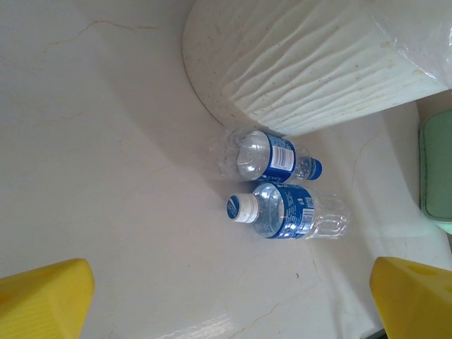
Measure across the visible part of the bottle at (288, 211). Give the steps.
Physical size ~ 5.7 cm
Endpoints: (288, 185), (288, 238)
Size in pixels = 238 - 185 = 53 px
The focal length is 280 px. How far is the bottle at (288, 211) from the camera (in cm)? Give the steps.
Depth = focal length * physical size / size in pixels = 280 * 5.7 / 53 = 30.1 cm
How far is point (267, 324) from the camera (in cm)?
31.9
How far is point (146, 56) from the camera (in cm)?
30.9
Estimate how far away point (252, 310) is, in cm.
31.3
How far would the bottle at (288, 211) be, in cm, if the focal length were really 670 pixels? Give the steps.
Depth = focal length * physical size / size in pixels = 670 * 5.7 / 53 = 72.1 cm
